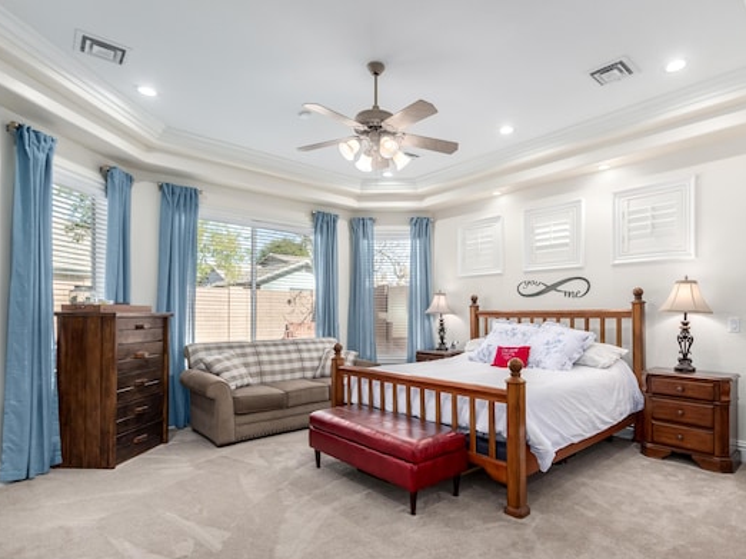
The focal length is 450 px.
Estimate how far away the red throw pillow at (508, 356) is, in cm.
414.8
